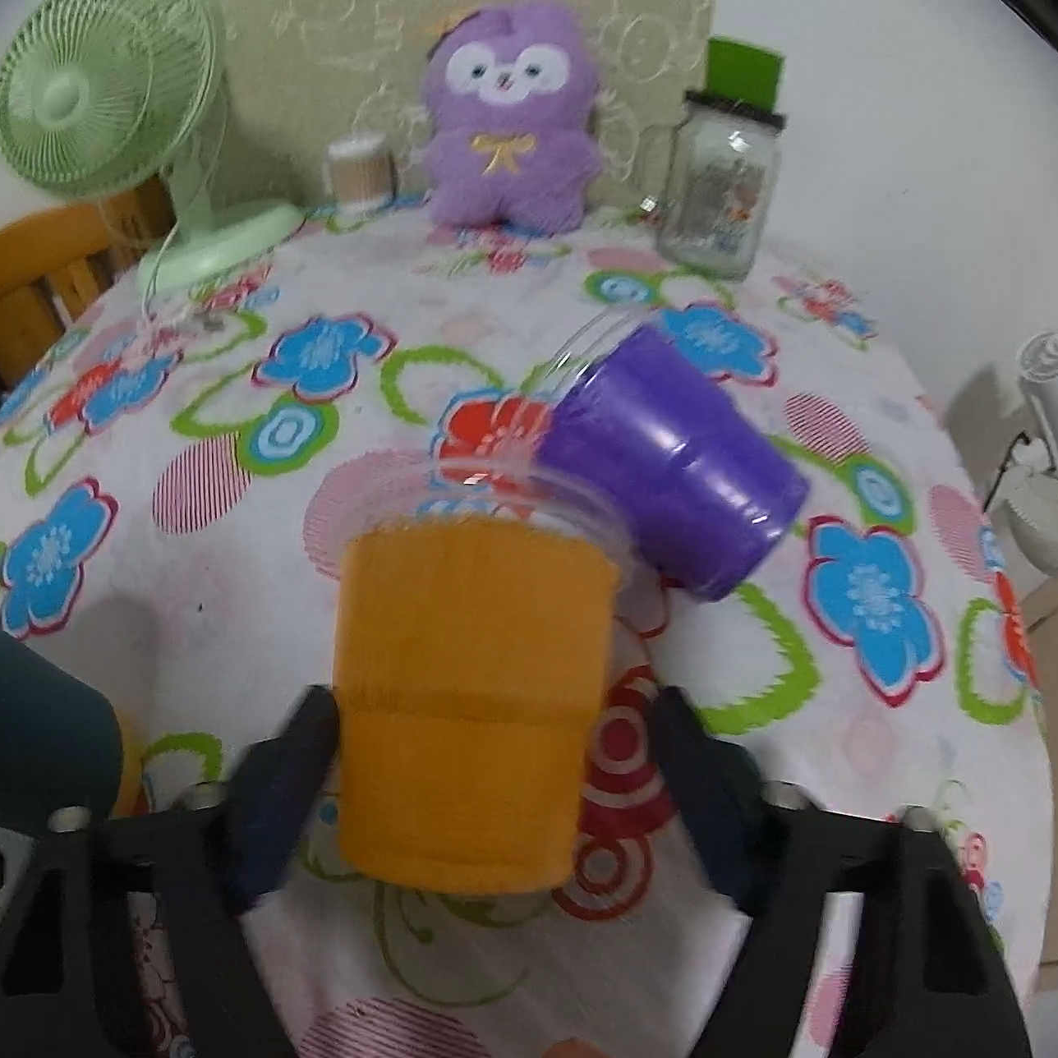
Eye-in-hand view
- The orange cup at <473, 699> — how wide is it in reality? Answer in a sentence.
- The orange cup at <473, 699> has a width of 0.055 m.
- Guess how far the orange cup at <473, 699> is from the lens. Answer in a sentence.
- The distance between the lens and the orange cup at <473, 699> is 0.086 m.
- i need the depth for the purple cup at <669, 469>
Answer in a sentence.
- The purple cup at <669, 469> has a depth from the camera of 0.129 m.
